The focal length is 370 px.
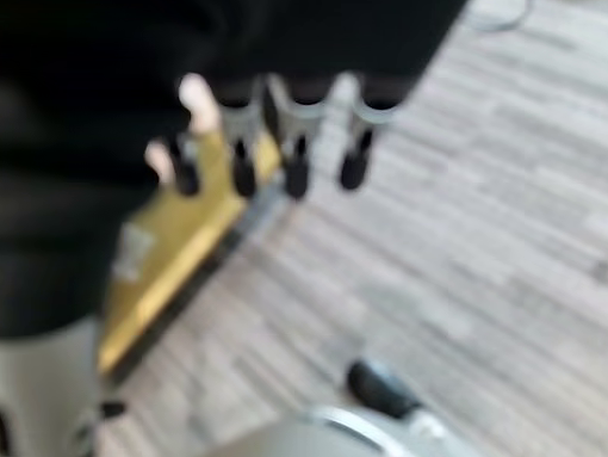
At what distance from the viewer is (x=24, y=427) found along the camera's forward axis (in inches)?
2.67

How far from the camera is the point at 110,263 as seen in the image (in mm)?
67

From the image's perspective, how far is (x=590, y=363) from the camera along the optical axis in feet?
1.54

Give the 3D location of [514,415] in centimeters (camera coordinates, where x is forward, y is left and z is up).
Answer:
(46.4, -25.8, -23.1)

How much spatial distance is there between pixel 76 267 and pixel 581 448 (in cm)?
57.6

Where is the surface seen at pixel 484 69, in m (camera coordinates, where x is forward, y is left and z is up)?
(0.675, -0.301, 0.263)

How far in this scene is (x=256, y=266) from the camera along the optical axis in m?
0.62

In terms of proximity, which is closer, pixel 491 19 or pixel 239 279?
pixel 239 279

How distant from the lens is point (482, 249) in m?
0.55

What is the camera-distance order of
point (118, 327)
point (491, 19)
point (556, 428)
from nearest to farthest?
point (556, 428) → point (118, 327) → point (491, 19)

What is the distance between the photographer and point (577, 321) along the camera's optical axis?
1.611 ft

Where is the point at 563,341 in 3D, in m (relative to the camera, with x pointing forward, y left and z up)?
(0.485, -0.325, -0.144)

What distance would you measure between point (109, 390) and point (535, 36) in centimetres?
92.6

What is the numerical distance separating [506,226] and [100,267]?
1.946 ft

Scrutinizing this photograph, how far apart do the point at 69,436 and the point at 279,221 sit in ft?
1.89

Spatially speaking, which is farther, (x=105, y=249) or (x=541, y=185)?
(x=541, y=185)

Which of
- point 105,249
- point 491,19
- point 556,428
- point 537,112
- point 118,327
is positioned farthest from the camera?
point 491,19

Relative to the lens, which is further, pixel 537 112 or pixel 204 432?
pixel 537 112

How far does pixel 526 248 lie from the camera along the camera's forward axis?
541 millimetres

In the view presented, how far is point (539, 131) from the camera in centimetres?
60.7

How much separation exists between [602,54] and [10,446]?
0.83 m

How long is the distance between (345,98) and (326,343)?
446mm

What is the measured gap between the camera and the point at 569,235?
21.08 inches
